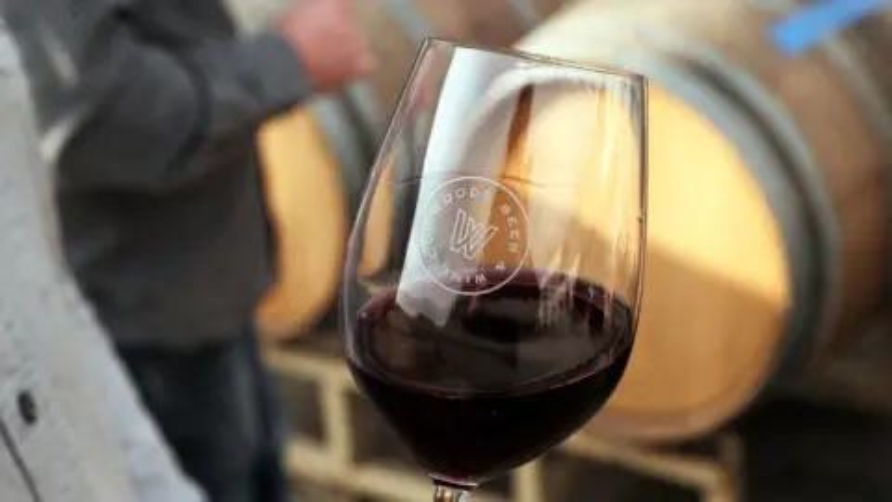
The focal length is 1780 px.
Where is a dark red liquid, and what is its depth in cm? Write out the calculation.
Pixel: (491, 367)
Endpoints: (361, 385), (629, 348)
Apparent span = √((629 - 361)² + (385 - 348)²) = 271 px
Physical span ≈ 7.8 cm
Depth = focal length × physical span / apparent span = 1780 × 7.8 / 271 = 51.2 cm
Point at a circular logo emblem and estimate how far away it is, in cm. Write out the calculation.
Pixel: (472, 235)
Endpoints: (471, 177), (474, 294)
Apparent span = √((474 - 471)² + (294 - 177)²) = 117 px
Physical span ≈ 3.4 cm
Depth = focal length × physical span / apparent span = 1780 × 3.4 / 117 = 51.7 cm
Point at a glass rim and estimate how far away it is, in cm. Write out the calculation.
Pixel: (537, 58)
Endpoints: (424, 39), (645, 79)
Apparent span = √((645 - 424)² + (79 - 39)²) = 225 px
Physical span ≈ 6.6 cm
Depth = focal length × physical span / apparent span = 1780 × 6.6 / 225 = 52.2 cm
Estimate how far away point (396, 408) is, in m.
0.520
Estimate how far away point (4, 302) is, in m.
0.620
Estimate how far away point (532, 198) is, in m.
0.519
